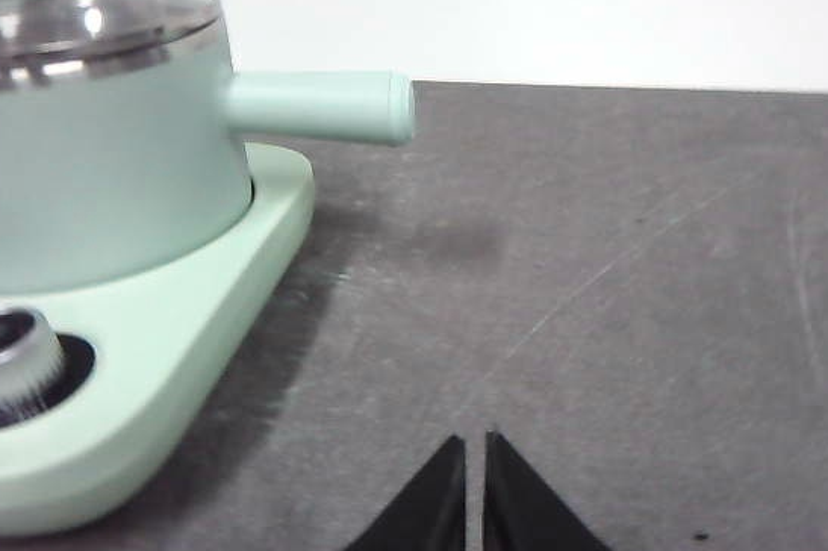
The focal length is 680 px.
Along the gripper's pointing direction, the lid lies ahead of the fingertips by 17.4 cm.
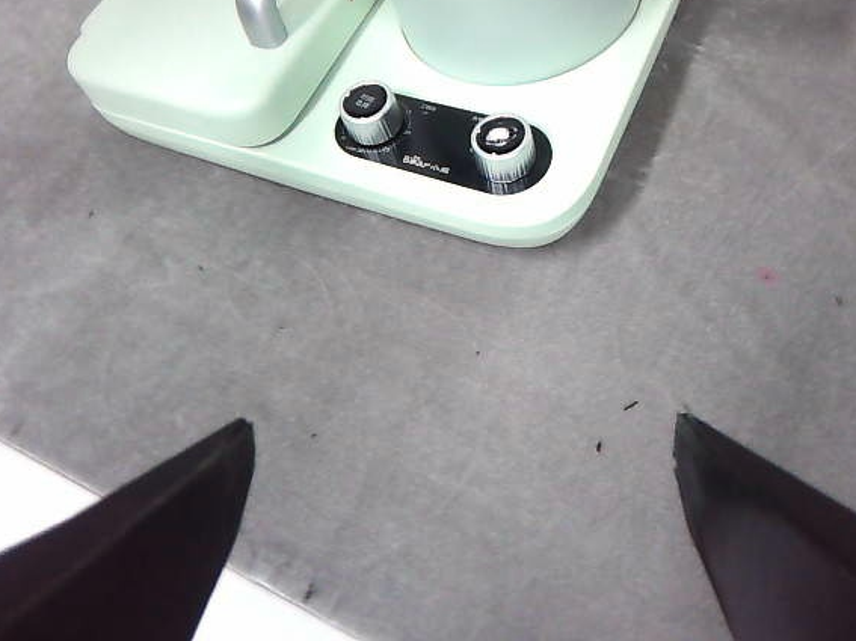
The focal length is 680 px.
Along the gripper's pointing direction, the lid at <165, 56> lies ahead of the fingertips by 33.8 cm.
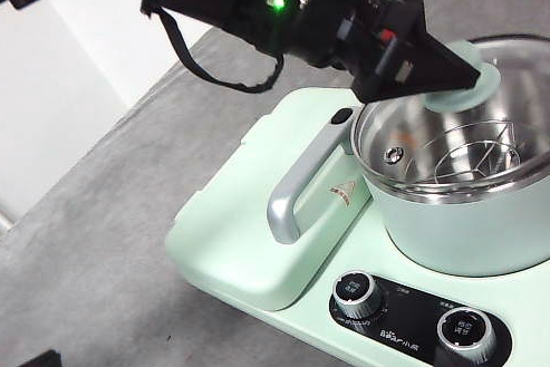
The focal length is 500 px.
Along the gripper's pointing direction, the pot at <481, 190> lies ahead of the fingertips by 19.0 cm.
